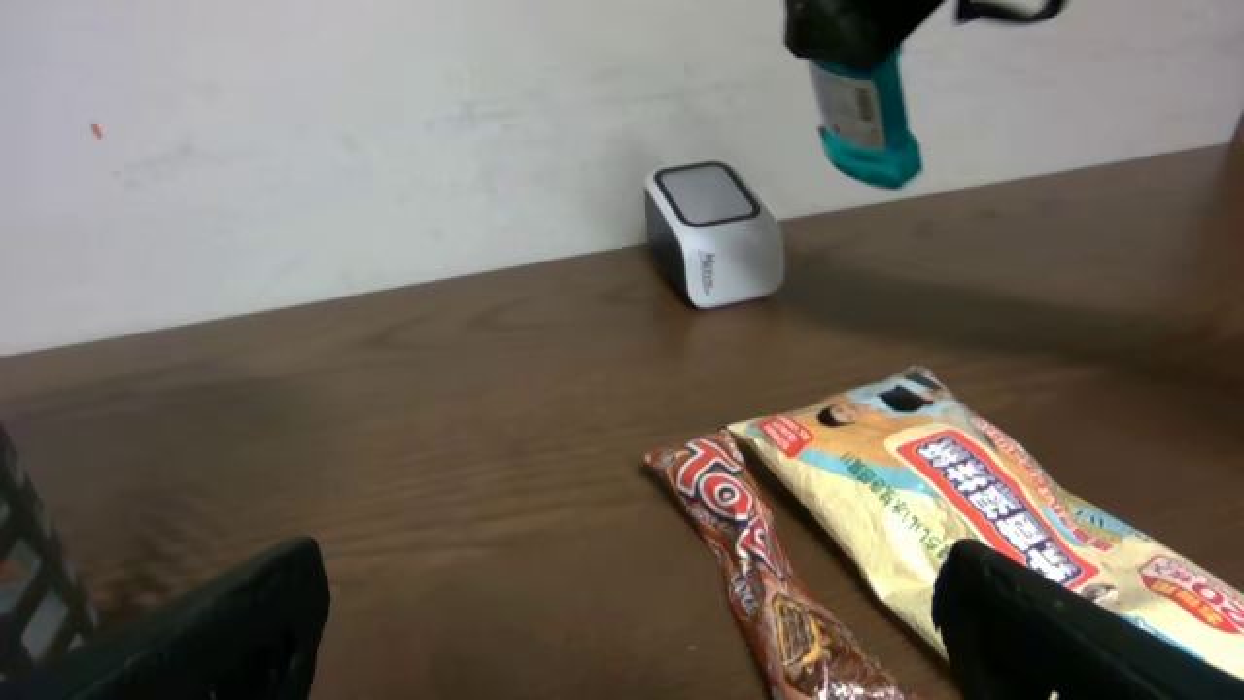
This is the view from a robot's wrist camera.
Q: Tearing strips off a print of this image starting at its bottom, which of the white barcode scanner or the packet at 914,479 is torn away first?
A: the packet
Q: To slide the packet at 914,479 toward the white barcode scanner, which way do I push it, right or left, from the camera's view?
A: left
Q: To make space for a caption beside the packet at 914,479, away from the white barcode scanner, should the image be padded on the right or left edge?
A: right
